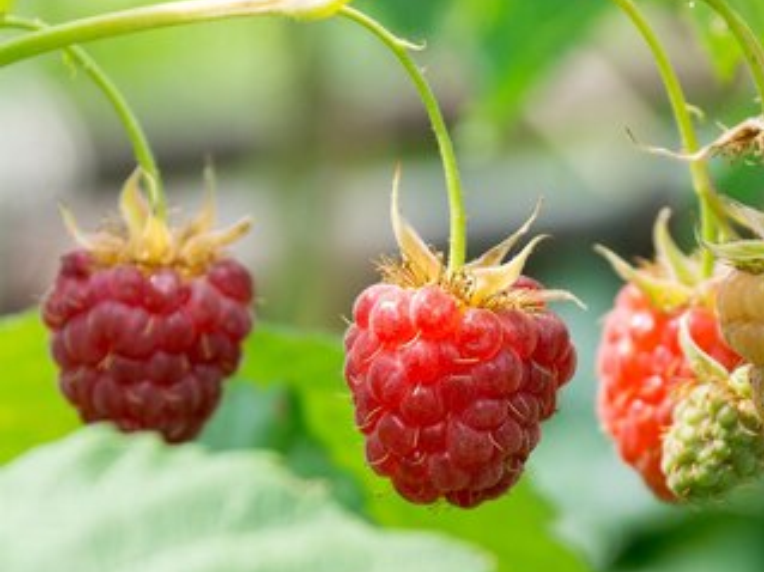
- Does the width of the dark red raspberry near x=453, y=386 exceed 40 mm? (Y/N)
- N
- Width across the pink unripe raspberry near x=650, y=374, please.
- Something like 16 mm.
- Kindly provide the distance between the ripe red raspberry near x=149, y=324 and the pink unripe raspberry near x=650, y=374.
- About 49 mm apart.
- Give me the width of the ripe red raspberry near x=149, y=324, please.
- I'd say 20 mm.
- What distance separates the dark red raspberry near x=453, y=386 from the raspberry stem near x=678, y=108?
- About 33 mm.
